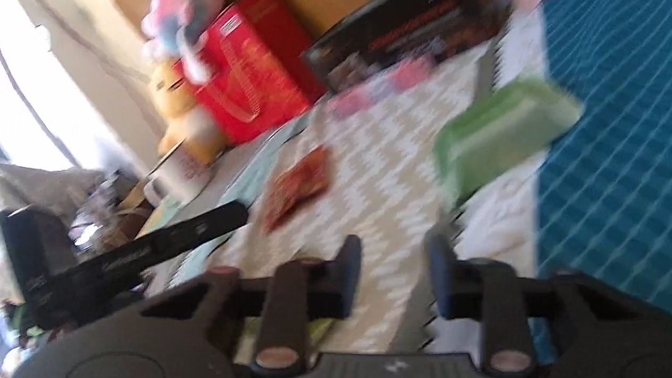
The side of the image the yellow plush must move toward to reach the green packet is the right.
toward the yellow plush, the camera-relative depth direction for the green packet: farther
